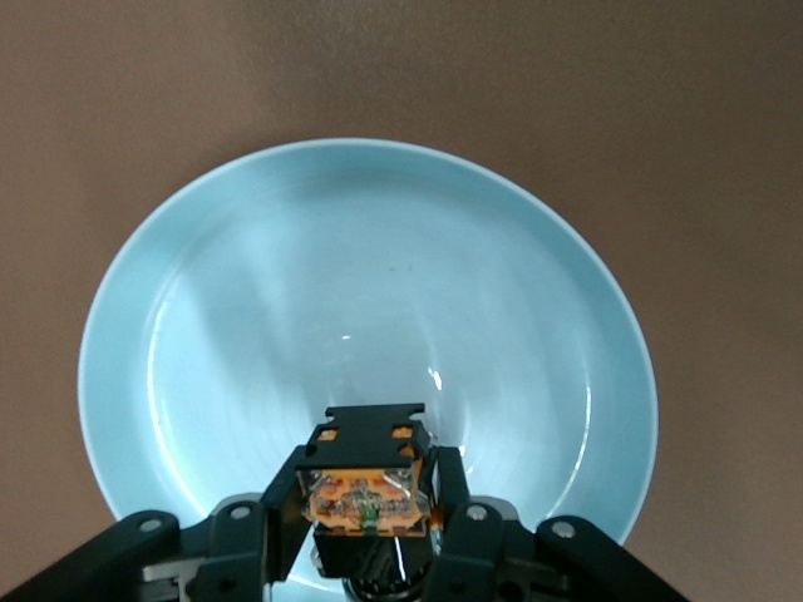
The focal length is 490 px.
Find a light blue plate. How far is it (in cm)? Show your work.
Location: (319, 275)
Edges: (87, 325), (644, 346)
Size in the image = √((644 − 87)² + (346 − 325)²) = 557 px
Actual size ≈ 17.1 cm
Depth = focal length × actual size ÷ size in the image = 490 × 17.1 ÷ 557 = 15.0 cm
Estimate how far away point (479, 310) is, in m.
0.16
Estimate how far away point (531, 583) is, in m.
0.10
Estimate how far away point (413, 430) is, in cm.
13.8
